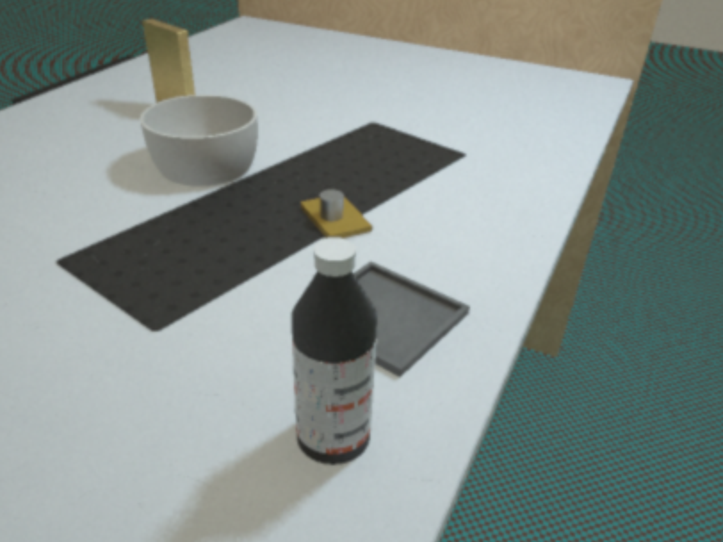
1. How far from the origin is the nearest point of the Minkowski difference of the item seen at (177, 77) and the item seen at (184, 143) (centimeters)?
9.9
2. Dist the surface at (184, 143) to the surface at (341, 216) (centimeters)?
24.1
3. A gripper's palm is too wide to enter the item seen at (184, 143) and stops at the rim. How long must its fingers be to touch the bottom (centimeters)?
7.2
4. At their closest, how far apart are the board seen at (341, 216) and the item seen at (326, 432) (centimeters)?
29.1
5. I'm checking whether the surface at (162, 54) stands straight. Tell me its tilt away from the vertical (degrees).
0
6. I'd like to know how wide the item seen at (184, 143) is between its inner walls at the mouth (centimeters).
15.8
